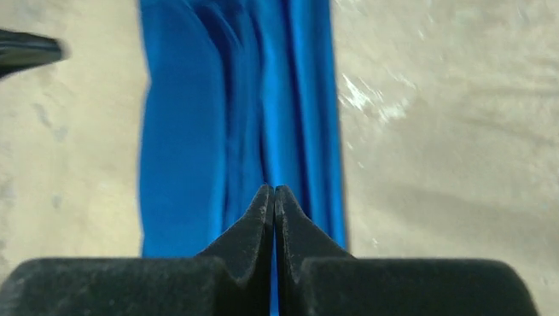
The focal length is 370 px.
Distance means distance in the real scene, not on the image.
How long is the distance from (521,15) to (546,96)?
3.7 cm

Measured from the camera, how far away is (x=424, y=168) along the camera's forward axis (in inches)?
7.20

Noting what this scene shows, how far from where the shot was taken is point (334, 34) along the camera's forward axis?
8.11 inches

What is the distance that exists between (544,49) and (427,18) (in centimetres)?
5.2

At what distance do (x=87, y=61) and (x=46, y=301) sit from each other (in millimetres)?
356

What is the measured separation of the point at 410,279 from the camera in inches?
1.29

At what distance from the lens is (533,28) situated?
0.157 m

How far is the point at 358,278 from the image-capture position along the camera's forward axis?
0.108 ft

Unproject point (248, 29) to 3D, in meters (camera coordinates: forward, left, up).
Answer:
(0.224, 0.019, 0.078)

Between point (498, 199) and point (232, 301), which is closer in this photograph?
point (232, 301)

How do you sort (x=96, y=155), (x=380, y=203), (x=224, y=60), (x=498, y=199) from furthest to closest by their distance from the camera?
(x=96, y=155) → (x=224, y=60) → (x=380, y=203) → (x=498, y=199)

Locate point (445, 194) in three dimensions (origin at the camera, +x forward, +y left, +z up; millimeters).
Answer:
(178, -80, -17)

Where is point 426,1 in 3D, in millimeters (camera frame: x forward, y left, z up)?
(179, -72, 76)

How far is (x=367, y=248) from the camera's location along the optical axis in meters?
0.200

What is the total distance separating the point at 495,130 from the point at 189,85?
7.15 inches

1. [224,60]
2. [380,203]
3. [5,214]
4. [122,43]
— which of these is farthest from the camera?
[5,214]

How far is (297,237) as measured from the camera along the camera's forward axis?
9.1 cm

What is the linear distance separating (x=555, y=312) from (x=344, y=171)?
0.366 feet

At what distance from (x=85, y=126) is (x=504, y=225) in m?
0.336

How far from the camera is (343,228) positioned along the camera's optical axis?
20.4 centimetres

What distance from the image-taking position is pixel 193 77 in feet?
0.810

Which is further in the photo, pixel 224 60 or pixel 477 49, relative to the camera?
pixel 224 60

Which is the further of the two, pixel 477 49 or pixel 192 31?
pixel 192 31
